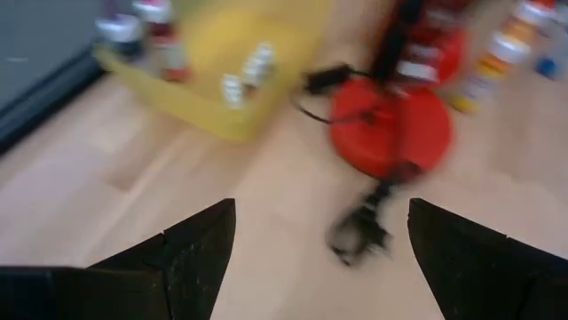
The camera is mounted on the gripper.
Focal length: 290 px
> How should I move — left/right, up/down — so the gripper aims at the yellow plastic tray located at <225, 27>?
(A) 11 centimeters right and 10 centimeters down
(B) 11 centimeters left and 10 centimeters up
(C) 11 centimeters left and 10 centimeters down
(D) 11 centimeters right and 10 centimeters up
(B) 11 centimeters left and 10 centimeters up
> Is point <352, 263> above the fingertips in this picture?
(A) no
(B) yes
(A) no
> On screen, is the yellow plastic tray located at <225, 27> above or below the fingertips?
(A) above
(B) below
(A) above
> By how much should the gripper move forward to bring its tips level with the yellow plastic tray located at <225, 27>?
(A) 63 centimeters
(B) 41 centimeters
(B) 41 centimeters
